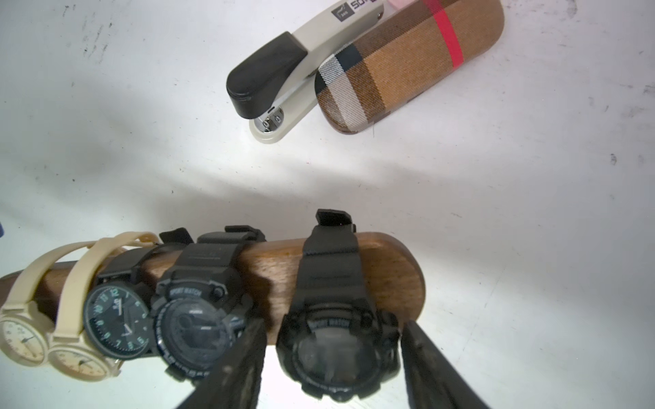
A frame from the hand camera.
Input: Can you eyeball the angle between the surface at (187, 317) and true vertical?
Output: About 72°
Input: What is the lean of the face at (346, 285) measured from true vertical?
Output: About 44°
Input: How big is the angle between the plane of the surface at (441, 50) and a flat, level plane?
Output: About 20°
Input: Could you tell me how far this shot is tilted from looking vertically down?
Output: About 12°
